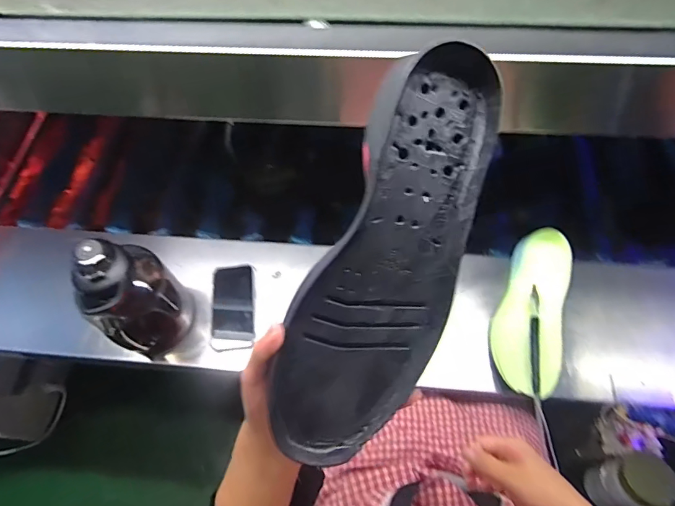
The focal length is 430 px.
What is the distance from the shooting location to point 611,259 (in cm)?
85.6

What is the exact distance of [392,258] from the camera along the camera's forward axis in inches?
12.70

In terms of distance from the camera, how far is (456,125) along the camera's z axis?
323 mm

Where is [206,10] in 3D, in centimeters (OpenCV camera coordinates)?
(-14.0, -26.0, 46.1)

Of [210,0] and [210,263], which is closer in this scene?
[210,0]

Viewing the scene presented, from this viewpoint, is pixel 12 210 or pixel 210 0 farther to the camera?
pixel 12 210

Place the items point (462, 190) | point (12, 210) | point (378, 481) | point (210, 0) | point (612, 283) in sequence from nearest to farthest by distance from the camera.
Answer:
point (462, 190) → point (210, 0) → point (378, 481) → point (612, 283) → point (12, 210)

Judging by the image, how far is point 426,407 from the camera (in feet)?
2.273

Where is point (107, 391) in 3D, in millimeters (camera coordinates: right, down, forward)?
(-714, 429, 1336)

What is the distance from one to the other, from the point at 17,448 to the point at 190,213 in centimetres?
94.6

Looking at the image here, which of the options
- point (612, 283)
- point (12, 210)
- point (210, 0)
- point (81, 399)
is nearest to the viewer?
point (210, 0)

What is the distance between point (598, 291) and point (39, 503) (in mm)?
1648

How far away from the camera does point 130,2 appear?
477mm

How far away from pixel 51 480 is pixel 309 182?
4.245 ft

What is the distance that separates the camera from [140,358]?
722 millimetres

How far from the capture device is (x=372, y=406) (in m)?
0.324

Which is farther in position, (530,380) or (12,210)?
(12,210)

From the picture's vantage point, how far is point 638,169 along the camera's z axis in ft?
3.077

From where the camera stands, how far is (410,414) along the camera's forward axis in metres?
0.683

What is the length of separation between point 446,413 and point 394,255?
0.456 metres

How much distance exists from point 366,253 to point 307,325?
6.8cm

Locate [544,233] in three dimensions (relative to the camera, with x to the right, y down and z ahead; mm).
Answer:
(358, -34, 743)

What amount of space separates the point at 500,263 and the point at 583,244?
0.235 m
